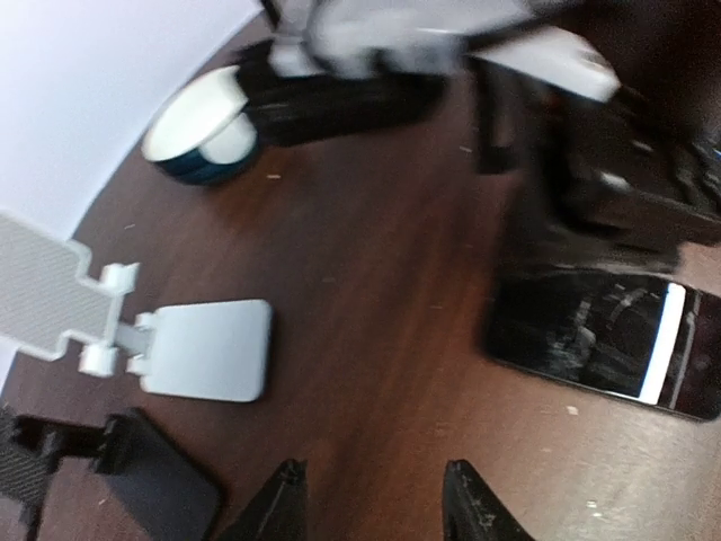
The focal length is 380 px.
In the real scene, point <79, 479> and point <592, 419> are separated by 15.4 inches, point to point.
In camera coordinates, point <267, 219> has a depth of 10.9 inches.
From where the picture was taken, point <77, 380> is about 11.0 inches away.
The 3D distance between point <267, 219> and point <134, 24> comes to 15.9 inches.
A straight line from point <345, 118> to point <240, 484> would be 8.3 inches long.
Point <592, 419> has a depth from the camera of 6.3 inches.
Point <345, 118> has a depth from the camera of 3.5 inches.
